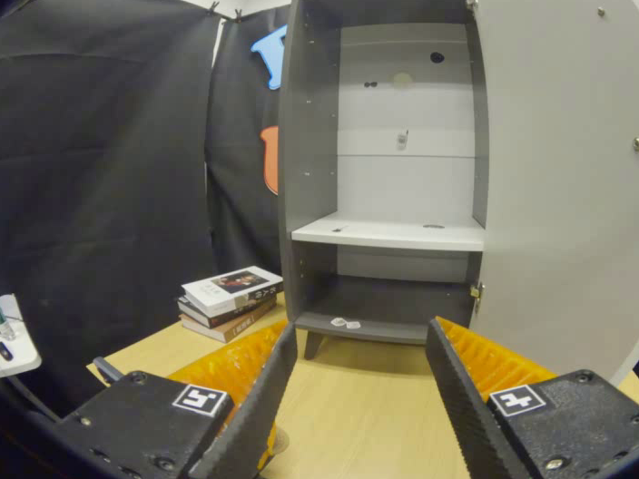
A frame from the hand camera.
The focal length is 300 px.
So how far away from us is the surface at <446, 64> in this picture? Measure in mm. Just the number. 521
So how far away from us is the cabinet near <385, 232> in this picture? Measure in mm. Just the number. 492
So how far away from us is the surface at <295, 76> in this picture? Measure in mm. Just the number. 453
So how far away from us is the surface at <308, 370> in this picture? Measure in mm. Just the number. 557
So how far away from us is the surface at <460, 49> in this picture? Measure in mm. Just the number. 496
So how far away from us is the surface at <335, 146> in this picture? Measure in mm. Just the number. 653
